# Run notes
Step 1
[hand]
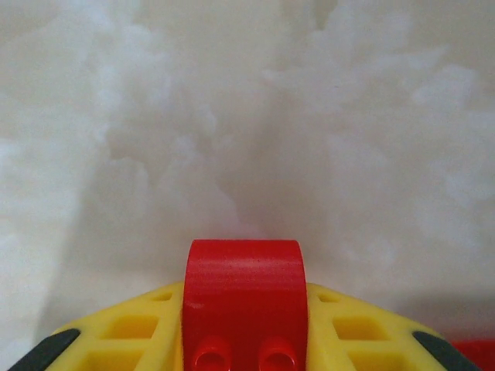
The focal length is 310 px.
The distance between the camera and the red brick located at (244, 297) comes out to 3.0 inches.
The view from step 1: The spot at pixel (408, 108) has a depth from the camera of 4.0 inches.
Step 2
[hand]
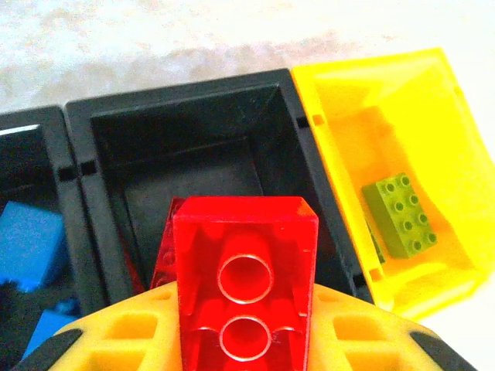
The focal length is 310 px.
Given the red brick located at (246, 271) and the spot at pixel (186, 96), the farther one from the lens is the spot at pixel (186, 96).
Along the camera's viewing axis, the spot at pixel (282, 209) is 2.8 inches out.
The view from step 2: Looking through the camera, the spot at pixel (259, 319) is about 2.6 inches away.
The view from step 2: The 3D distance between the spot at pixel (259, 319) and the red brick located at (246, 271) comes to 0.4 inches.
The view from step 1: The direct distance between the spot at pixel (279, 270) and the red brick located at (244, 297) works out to 0.4 inches.
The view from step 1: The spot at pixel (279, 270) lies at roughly 3.1 inches from the camera.
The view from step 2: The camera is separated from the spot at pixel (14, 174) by 6.9 inches.
